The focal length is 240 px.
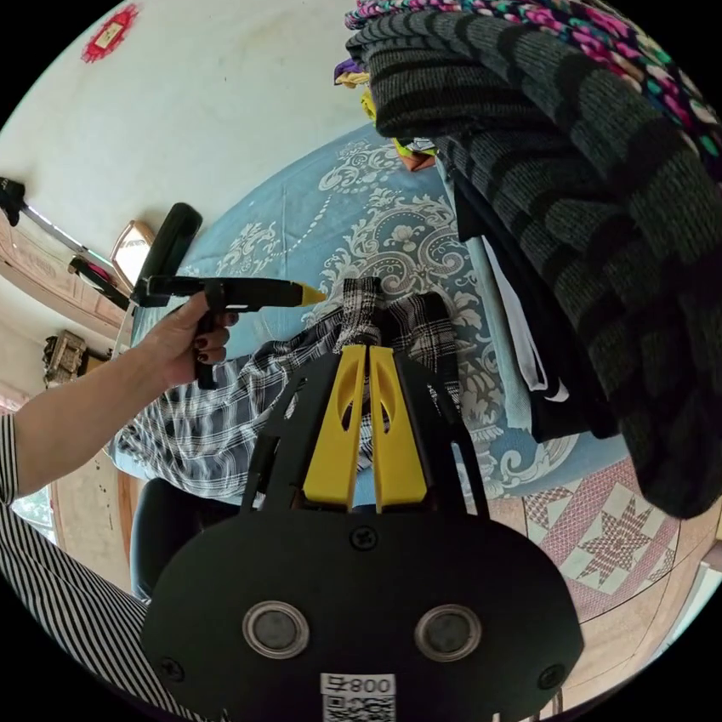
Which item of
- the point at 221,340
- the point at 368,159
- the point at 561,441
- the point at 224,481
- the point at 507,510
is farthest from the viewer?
the point at 507,510

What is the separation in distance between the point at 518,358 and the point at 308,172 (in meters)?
0.773

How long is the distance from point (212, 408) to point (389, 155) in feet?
2.225

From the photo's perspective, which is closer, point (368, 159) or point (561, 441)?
point (561, 441)

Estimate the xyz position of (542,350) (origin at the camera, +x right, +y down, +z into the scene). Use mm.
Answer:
(119, -6, 129)

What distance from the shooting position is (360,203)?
41.1 cm

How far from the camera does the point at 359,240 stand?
0.370 meters

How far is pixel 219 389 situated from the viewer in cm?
40.3

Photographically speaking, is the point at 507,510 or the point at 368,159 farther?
the point at 507,510

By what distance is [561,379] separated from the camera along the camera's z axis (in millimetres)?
122

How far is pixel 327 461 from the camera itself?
68 millimetres

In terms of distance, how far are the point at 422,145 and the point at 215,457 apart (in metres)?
0.653

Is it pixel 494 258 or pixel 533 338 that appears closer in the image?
pixel 533 338

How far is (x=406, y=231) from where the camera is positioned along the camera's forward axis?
0.331 m

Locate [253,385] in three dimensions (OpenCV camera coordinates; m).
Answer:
(-0.167, 0.038, 0.349)

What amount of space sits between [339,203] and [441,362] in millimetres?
416

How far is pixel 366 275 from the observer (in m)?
0.336

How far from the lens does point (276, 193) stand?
2.050 feet

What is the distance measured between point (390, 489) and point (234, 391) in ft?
1.219

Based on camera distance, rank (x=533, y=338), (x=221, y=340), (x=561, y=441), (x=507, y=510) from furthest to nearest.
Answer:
(x=507, y=510) → (x=221, y=340) → (x=561, y=441) → (x=533, y=338)

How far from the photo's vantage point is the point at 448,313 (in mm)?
261

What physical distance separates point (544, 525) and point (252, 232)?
50.58 inches

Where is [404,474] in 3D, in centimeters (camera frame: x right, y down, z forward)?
(1.3, 3.3, 6.5)
